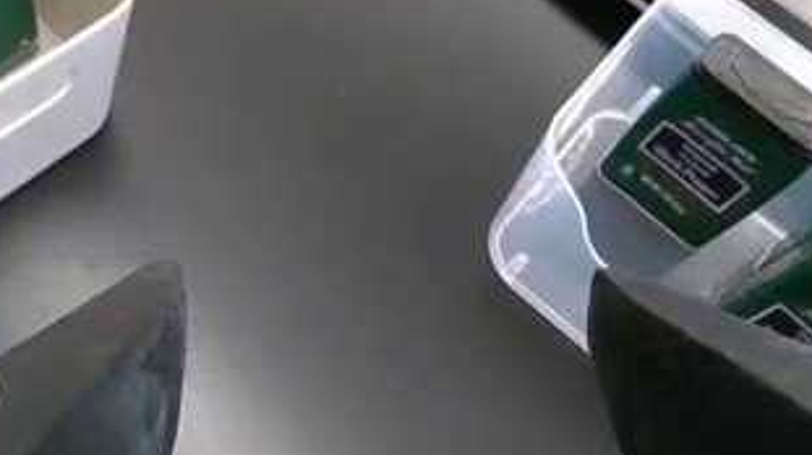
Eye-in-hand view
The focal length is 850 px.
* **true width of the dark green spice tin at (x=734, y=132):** 6 cm
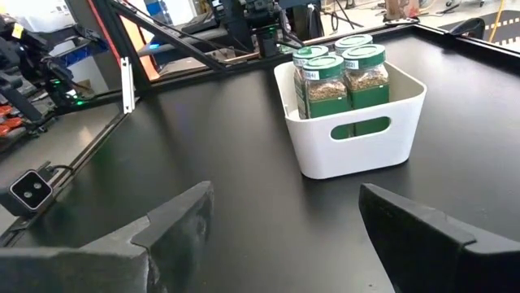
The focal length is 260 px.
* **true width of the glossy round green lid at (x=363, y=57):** 4 cm
